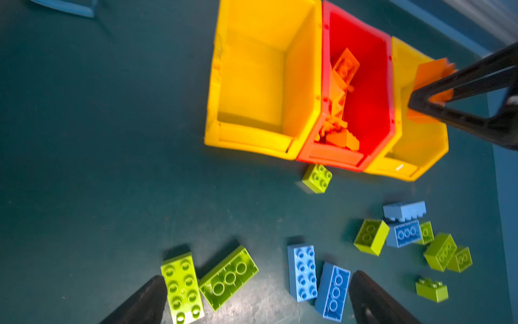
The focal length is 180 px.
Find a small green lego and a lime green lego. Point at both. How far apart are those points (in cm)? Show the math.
Small green lego: at (373, 233), depth ≈ 28.5 cm
Lime green lego: at (232, 272), depth ≈ 21.0 cm
Offset in the image plane ≈ 21.2 cm
Depth offset = 28.5 − 21.0 = 7.5 cm
Straight-line distance = √(offset in the image plane² + depth offset²) = √(21.2² + 7.5²) = 22.5 cm
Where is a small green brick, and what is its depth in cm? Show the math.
Pixel: (439, 252)
Edges: (430, 267), (451, 235)
Apparent size = √((451 − 430)² + (267 − 235)²) = 38 px
Actual size ≈ 7.2 cm
Distance = focal length × actual size ÷ apparent size = 180 × 7.2 ÷ 38 = 34.1 cm
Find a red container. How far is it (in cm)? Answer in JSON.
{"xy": [369, 104], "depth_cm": 26.1}
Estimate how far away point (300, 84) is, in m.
0.228
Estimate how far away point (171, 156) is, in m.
0.221
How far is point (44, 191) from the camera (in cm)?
17.9
